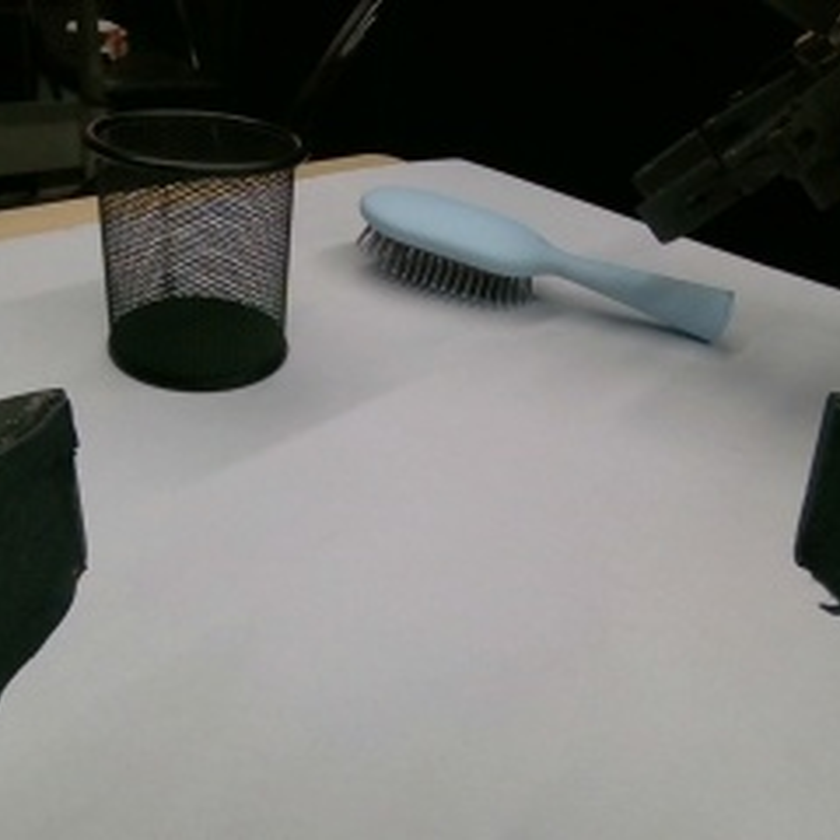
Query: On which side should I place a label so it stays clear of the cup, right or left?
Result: right
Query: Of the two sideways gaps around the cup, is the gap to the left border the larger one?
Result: no
